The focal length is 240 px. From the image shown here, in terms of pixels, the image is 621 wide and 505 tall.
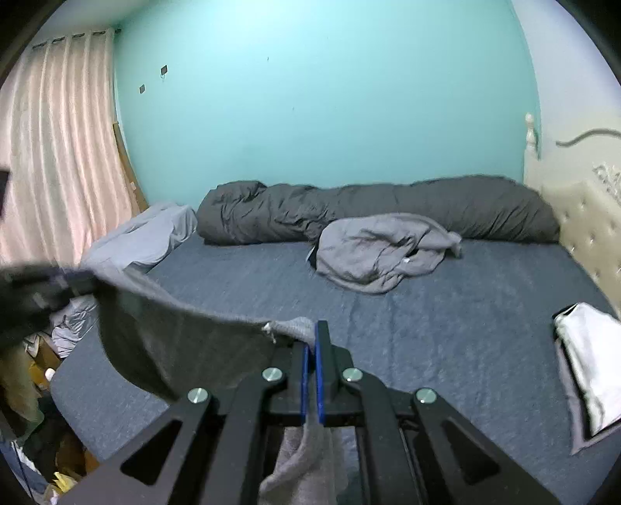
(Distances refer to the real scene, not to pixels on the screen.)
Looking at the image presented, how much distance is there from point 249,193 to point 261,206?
0.610 feet

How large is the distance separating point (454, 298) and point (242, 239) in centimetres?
87.3

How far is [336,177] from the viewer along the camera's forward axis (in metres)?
1.19

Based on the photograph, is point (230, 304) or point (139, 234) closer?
point (230, 304)

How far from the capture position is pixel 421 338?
1.690 feet

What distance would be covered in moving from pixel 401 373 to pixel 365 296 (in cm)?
27.1

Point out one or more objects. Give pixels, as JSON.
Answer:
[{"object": "pink curtain", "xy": [58, 155]}]

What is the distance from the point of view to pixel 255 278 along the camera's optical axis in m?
0.83

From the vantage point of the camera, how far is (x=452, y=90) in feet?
2.49

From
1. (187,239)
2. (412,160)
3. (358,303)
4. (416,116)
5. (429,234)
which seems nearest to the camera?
(358,303)

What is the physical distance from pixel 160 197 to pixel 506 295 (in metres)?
2.13

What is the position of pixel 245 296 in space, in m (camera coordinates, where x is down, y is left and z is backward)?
(0.096, 0.212, -0.757)

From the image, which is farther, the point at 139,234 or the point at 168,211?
the point at 168,211

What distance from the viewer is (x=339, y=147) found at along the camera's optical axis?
1.10m

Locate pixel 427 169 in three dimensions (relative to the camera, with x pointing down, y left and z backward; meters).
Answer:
(-0.496, -0.589, -1.030)

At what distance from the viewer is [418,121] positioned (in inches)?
35.84

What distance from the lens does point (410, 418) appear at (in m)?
0.06

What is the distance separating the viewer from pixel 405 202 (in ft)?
2.89
